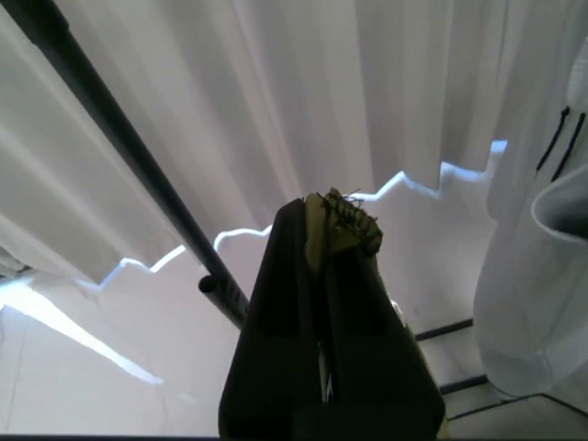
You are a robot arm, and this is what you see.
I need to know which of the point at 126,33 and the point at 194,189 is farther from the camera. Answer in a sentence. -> The point at 194,189 is deeper.
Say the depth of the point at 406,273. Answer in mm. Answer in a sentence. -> It's about 1199 mm away.
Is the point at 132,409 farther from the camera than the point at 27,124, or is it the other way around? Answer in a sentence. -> The point at 132,409 is the more distant one.
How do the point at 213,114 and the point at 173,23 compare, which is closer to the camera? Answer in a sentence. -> I'd say the point at 173,23.
